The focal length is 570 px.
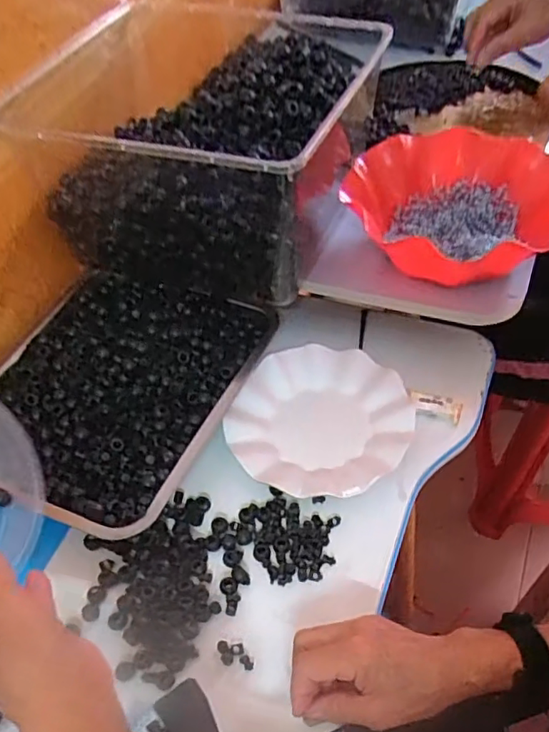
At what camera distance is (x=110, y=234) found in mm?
618

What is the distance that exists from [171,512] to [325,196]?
1.161ft

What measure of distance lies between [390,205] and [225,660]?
1.649 feet

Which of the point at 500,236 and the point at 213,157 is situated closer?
the point at 213,157

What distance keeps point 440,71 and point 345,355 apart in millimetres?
545

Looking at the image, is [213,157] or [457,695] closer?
[457,695]

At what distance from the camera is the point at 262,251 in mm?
574

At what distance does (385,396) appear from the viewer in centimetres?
58.5

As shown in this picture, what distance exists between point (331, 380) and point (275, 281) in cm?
11.3

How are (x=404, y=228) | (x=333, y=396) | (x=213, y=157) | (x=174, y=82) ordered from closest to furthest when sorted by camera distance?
(x=213, y=157), (x=333, y=396), (x=404, y=228), (x=174, y=82)

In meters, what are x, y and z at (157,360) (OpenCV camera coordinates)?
(-0.114, 0.005, 0.594)

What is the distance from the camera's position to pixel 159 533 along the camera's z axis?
510 mm

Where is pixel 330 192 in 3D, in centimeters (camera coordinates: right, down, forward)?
(5.9, -15.9, 64.6)

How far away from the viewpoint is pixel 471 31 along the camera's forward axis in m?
0.902

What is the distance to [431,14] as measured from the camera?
99.7 cm

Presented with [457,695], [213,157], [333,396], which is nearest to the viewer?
[457,695]

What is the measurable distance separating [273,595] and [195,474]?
143mm

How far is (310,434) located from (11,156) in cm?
38.4

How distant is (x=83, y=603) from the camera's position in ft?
1.525

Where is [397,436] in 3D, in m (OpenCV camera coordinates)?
(0.120, 0.074, 0.548)

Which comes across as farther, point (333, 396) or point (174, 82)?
point (174, 82)

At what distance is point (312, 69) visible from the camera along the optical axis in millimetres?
674

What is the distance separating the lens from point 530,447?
1064 millimetres
